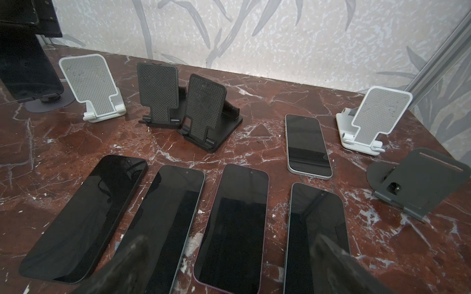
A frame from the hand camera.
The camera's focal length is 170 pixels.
Find the distance between the phone at (62, 258) and the camera. Use centimetres. Roughly is fine.
17 cm

Not the length, the width: how wide is the small stand at (215, 117) in centimetres? Roughly is fine.
10 cm

